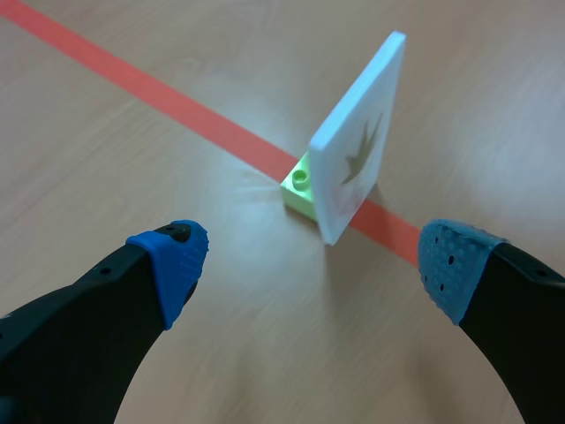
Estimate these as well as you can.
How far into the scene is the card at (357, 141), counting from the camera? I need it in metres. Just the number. 0.124
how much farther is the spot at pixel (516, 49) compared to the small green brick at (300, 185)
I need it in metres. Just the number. 0.064
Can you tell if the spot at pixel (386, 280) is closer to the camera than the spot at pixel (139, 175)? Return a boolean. True
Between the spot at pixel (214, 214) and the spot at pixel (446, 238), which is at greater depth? spot at pixel (214, 214)
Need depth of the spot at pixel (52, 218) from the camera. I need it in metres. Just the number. 0.199
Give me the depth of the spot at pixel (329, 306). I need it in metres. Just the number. 0.170
